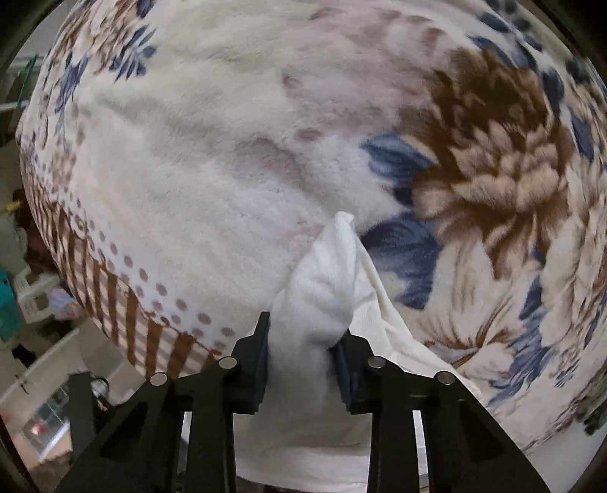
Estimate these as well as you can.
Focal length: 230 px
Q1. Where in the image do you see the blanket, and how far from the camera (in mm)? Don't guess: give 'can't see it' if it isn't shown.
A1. [228, 133], 100 mm

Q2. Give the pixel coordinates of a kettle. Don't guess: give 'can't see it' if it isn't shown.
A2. can't see it

